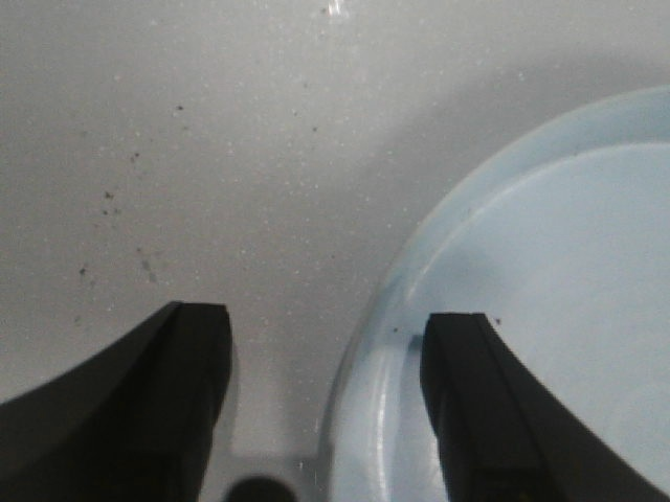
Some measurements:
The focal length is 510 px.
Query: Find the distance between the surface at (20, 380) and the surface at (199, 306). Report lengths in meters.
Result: 0.057 m
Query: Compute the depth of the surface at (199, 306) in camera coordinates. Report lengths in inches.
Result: 4.4 in
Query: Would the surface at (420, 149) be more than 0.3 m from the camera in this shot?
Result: No
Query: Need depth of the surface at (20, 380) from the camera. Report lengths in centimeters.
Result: 12.9 cm
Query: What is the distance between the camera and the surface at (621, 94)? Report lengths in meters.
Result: 0.137 m
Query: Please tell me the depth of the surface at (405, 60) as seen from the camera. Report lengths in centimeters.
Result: 13.3 cm
